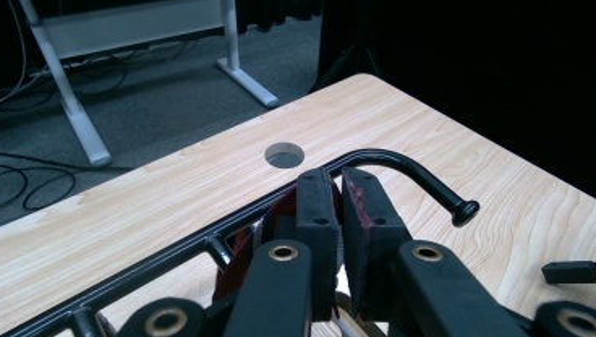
(1) Point to the black rack.
Solution: (397, 164)
